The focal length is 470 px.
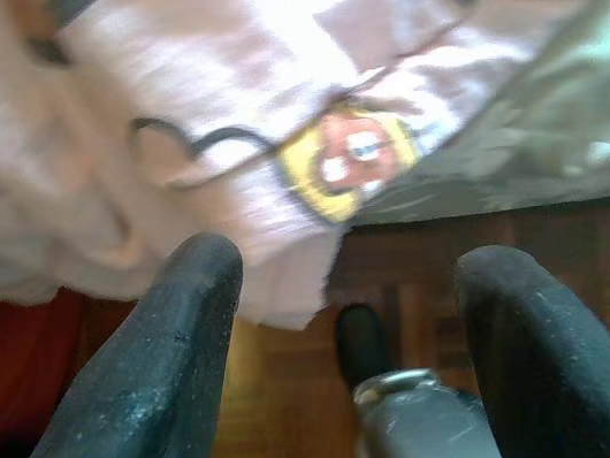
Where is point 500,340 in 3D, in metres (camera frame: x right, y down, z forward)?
(0.034, 0.019, 0.080)

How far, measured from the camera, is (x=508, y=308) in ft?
0.251

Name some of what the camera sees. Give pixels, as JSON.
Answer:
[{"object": "wood floor", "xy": [588, 250]}]

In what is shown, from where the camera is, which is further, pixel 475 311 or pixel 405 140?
pixel 405 140

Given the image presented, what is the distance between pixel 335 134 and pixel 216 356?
0.494 ft

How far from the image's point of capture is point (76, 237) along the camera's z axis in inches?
9.91

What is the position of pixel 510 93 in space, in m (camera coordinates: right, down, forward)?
(0.114, -0.075, 0.256)

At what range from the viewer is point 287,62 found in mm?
194

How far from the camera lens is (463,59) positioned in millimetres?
233

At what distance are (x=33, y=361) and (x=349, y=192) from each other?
0.509m

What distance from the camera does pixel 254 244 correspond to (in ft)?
0.647

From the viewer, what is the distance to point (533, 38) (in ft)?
0.773

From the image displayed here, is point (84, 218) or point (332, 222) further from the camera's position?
point (84, 218)

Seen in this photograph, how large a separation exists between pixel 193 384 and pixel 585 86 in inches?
10.93

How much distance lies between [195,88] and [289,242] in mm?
73

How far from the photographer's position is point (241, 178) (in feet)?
0.621

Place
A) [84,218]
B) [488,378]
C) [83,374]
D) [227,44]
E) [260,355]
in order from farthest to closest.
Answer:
[260,355], [84,218], [227,44], [488,378], [83,374]

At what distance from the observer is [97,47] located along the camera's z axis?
0.565 ft
